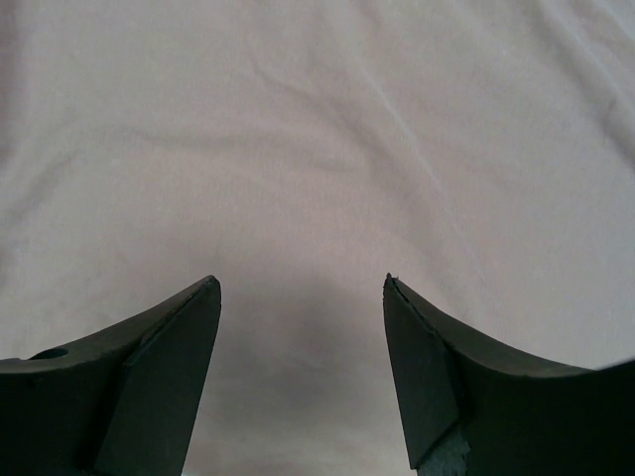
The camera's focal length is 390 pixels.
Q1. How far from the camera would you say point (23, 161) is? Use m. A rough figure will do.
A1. About 0.21 m.

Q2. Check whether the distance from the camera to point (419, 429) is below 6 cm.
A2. No.

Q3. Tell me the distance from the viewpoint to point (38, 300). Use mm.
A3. About 211 mm.

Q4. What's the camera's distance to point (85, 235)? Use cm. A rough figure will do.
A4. About 21 cm.

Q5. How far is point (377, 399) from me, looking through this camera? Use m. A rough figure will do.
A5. About 0.23 m.

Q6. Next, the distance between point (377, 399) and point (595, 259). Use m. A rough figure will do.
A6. About 0.16 m.

